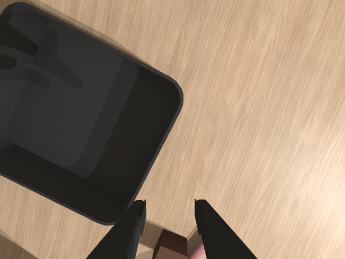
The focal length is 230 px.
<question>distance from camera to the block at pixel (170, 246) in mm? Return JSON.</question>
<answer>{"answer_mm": 301}</answer>
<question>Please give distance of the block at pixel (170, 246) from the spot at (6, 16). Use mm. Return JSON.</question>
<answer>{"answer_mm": 327}</answer>
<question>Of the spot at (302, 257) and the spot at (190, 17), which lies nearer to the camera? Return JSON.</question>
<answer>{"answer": "spot at (190, 17)"}</answer>
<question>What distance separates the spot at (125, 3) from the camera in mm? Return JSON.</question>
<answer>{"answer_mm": 285}</answer>
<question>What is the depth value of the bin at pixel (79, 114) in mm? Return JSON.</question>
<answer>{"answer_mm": 309}</answer>
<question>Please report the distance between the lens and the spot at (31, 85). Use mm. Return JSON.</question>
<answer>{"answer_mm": 305}</answer>
